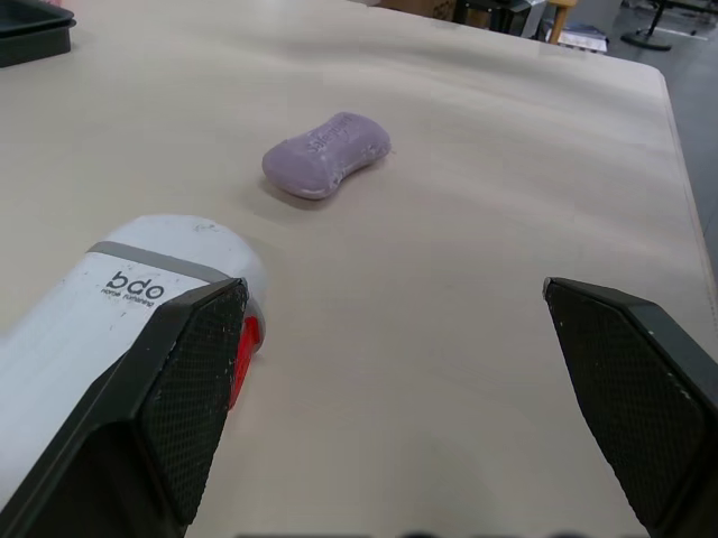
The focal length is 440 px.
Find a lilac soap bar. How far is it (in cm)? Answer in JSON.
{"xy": [310, 163], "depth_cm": 23.2}
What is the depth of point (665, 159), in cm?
35.0
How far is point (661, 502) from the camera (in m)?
0.064
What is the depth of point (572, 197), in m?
0.287
